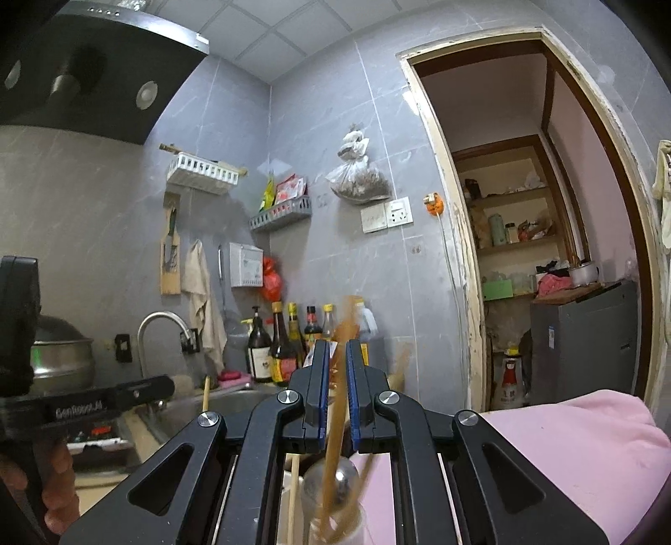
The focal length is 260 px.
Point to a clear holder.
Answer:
[336, 511]

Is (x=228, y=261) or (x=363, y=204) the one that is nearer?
(x=363, y=204)

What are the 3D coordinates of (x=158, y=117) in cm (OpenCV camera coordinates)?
(-53.0, -49.6, 53.2)

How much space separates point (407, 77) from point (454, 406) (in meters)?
1.19

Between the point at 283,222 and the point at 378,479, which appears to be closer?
the point at 378,479

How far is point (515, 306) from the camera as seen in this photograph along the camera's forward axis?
1586mm

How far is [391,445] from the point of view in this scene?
0.07 metres

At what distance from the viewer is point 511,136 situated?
4.811 ft

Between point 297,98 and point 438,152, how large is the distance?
81.9cm

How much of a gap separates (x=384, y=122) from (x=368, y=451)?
993mm

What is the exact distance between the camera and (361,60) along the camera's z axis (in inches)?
34.21

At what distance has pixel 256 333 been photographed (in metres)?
0.84

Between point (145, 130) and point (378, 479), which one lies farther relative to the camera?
point (145, 130)

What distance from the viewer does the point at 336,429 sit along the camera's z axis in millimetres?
104

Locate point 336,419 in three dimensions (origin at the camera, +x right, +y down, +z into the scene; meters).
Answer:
(0.002, 0.064, 0.106)

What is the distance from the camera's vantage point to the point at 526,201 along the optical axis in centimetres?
155.9

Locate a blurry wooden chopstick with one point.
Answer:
(337, 402)

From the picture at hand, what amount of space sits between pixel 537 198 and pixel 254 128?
207.0 cm

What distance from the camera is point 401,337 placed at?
2.496 ft

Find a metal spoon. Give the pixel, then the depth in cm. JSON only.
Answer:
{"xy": [346, 481], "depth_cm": 11.9}
